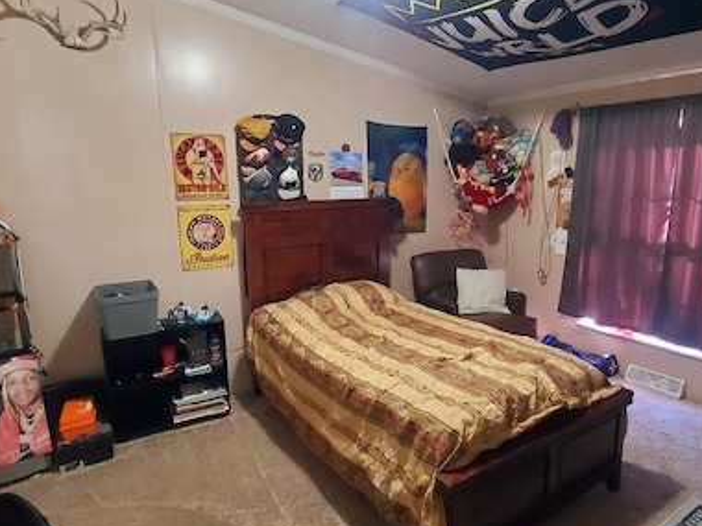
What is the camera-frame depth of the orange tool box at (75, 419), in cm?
242.0
